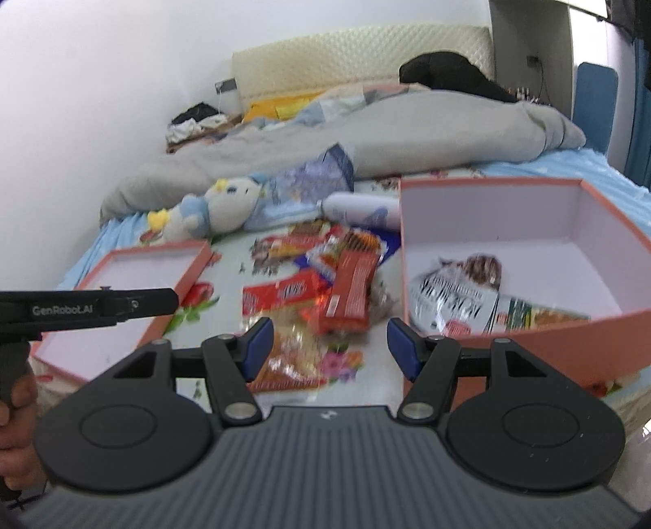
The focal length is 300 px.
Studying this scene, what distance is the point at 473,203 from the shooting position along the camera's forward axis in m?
0.440

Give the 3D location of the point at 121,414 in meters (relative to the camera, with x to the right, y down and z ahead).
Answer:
(-0.044, 0.035, 0.046)

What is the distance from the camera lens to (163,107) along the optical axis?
169.5 cm

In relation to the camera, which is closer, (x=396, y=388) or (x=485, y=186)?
(x=396, y=388)

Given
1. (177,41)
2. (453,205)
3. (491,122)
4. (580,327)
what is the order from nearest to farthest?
(580,327), (453,205), (491,122), (177,41)

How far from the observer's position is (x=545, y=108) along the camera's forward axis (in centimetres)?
73.5

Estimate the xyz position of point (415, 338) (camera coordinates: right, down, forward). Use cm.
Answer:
(3.0, 3.1, 10.0)

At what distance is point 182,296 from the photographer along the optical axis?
46.4 centimetres

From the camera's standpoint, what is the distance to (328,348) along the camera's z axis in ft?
1.160

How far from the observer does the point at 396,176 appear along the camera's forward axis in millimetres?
738

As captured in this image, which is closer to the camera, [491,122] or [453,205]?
[453,205]

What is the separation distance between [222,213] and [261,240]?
9.6cm

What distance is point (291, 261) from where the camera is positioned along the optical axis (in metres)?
0.516

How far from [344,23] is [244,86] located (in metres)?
0.827

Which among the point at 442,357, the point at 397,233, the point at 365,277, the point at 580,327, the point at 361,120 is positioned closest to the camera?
the point at 442,357

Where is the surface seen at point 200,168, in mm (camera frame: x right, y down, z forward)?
(-374, -238, 793)

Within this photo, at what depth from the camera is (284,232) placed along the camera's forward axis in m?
0.597

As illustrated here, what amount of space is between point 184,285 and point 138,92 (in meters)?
1.697

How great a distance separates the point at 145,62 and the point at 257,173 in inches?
65.55

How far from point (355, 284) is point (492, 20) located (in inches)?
87.17

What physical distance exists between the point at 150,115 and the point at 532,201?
205.5 cm

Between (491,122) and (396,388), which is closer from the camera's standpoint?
(396,388)

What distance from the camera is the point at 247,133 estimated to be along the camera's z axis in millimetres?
962
